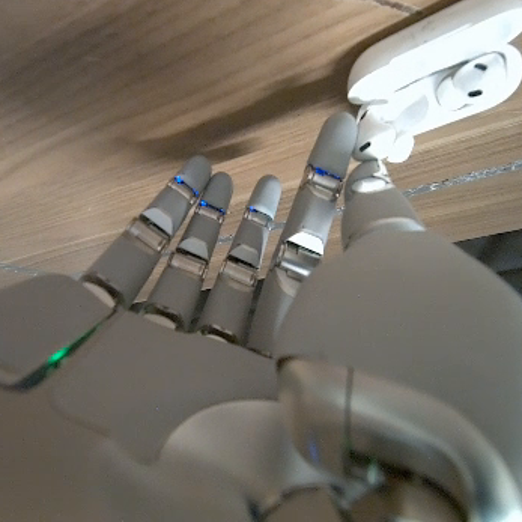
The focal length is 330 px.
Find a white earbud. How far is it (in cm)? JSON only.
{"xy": [470, 86], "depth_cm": 12.9}
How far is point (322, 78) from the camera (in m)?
0.151
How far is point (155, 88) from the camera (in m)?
0.145
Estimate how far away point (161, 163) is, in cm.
20.2
